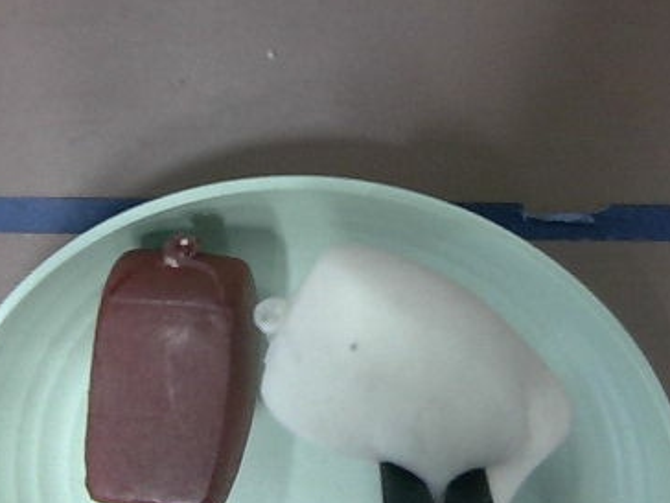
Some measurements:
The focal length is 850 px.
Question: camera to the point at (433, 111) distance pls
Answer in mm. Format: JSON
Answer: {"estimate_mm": 231}

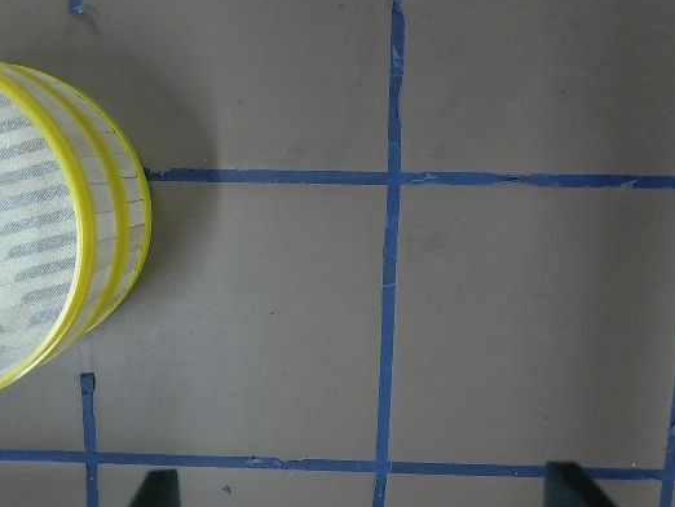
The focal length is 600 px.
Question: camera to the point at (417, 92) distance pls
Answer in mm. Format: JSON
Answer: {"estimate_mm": 458}

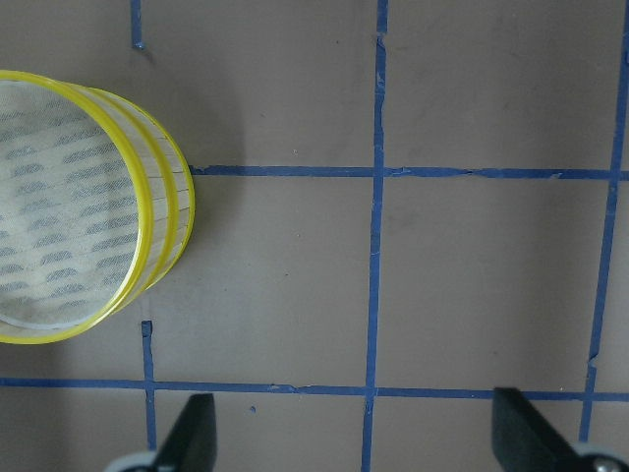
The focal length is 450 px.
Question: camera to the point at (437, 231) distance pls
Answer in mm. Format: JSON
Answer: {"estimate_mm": 473}

